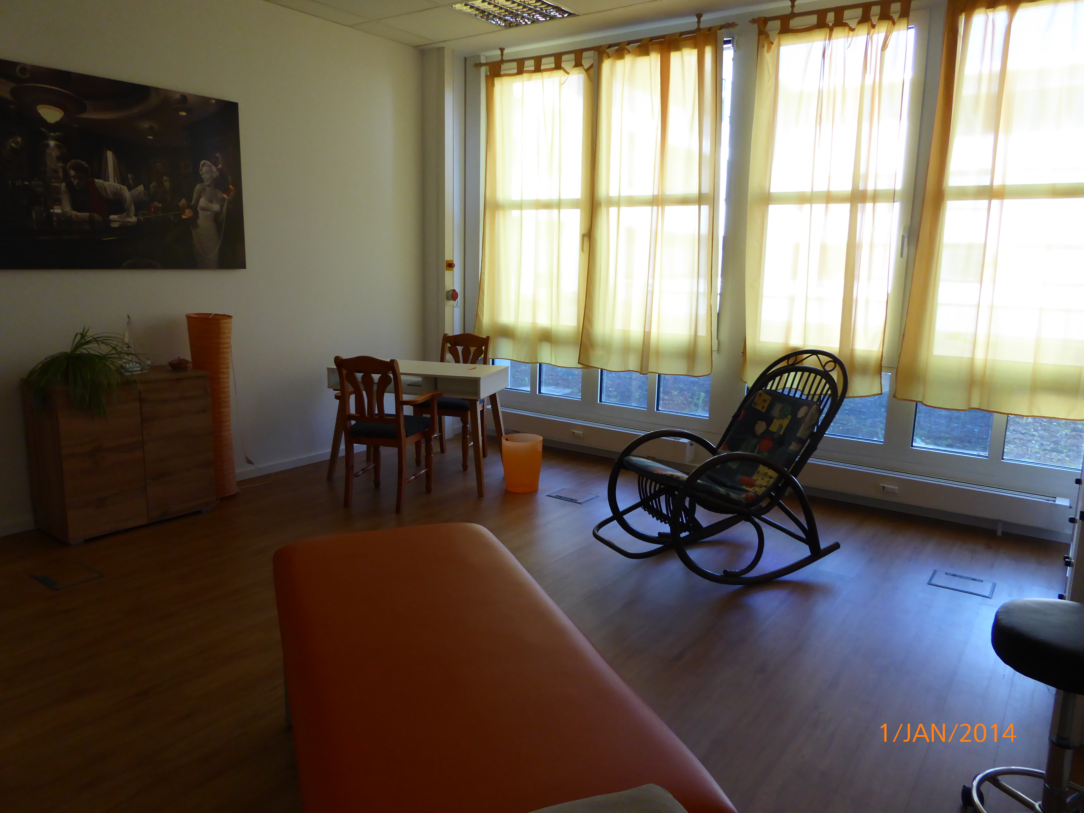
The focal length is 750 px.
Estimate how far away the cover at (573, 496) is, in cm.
493.2
